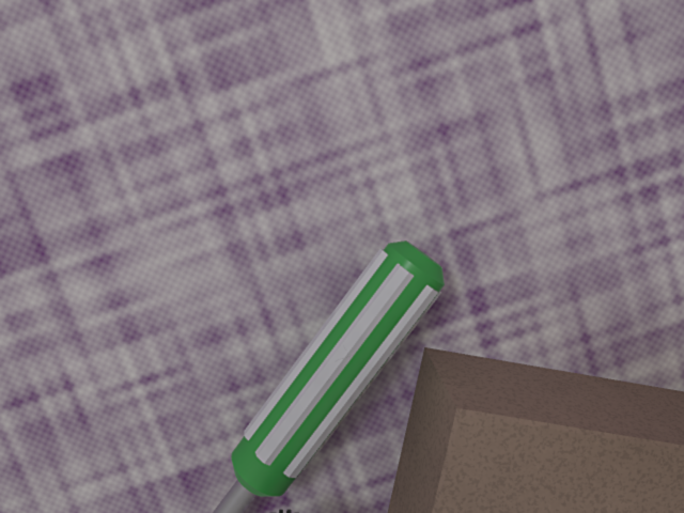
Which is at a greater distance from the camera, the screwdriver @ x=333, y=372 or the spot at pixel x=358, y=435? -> The spot at pixel x=358, y=435.
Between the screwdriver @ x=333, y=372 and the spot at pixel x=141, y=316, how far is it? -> 5.3 cm.
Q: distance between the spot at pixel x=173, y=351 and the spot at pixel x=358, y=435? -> 5.4 cm.
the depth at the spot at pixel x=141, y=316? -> 16.3 cm.
